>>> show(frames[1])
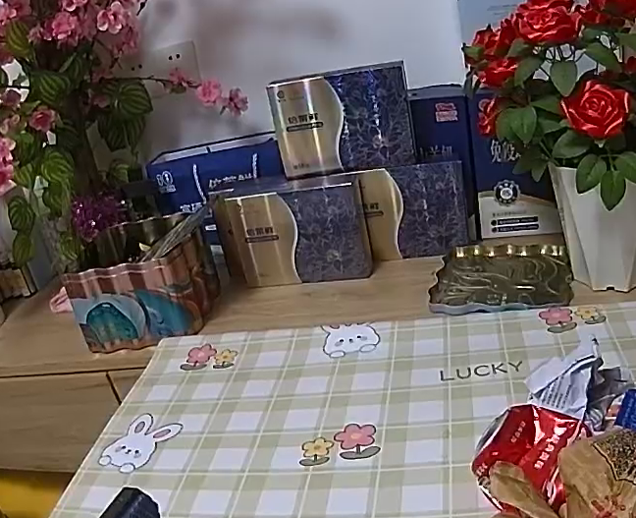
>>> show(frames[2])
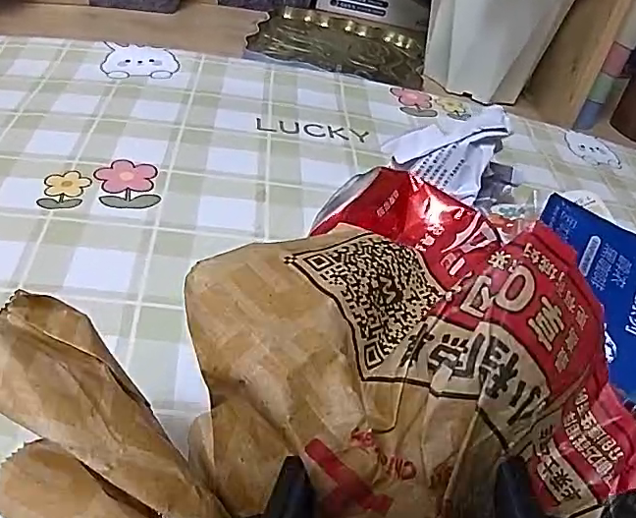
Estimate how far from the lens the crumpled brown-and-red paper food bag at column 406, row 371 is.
11.1 cm

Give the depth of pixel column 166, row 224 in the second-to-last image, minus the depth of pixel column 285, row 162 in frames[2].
61.5 cm

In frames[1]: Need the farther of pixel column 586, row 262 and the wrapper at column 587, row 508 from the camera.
Pixel column 586, row 262

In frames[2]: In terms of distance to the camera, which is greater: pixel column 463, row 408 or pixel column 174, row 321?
Pixel column 174, row 321

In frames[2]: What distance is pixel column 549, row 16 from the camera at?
60.4 cm

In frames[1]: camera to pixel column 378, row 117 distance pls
91.5 cm

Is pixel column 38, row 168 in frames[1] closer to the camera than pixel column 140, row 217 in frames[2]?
No

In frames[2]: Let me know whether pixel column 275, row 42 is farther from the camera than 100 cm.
No

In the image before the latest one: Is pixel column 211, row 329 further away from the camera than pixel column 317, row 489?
Yes

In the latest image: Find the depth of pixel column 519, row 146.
54.9 cm

